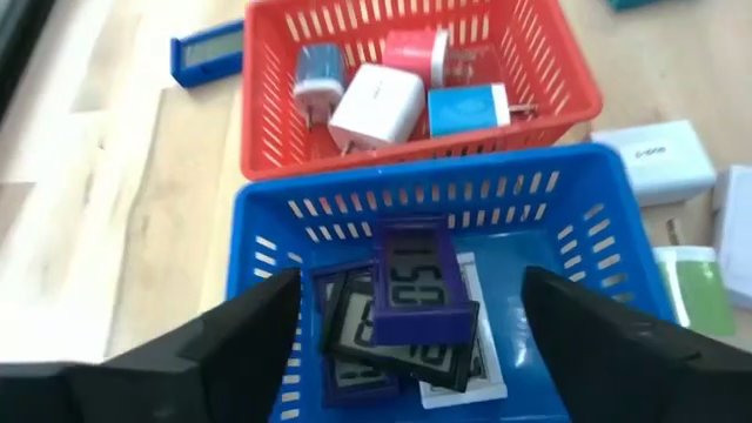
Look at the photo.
Q1. If the image is split into two equal columns numbered 0 and 1 from the right, which holds the white charger block near x=662, y=150, column 0 or column 1?
A1. column 0

Q2. If the camera swivels sideways, in which direction, left or right, does the white charger block near x=662, y=150 get centred before it is lost?
A2. right

